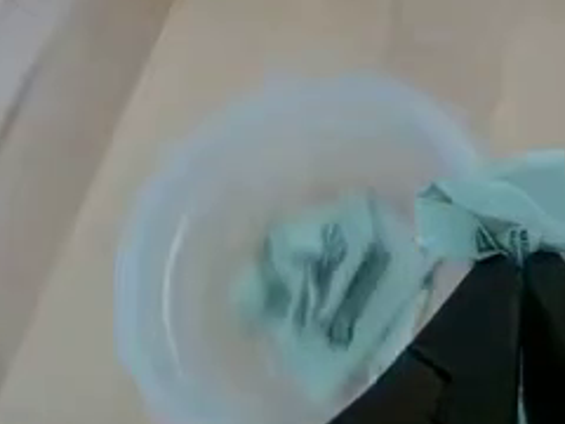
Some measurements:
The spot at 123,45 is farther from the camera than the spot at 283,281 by 63mm.
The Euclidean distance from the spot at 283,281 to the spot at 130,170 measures 80mm.
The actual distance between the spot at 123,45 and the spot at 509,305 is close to 273mm.
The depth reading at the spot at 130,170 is 305mm.
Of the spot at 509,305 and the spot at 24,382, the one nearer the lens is the spot at 509,305.
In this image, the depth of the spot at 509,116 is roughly 260mm.
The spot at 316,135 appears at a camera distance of 283mm.
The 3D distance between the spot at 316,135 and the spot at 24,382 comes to 132mm.
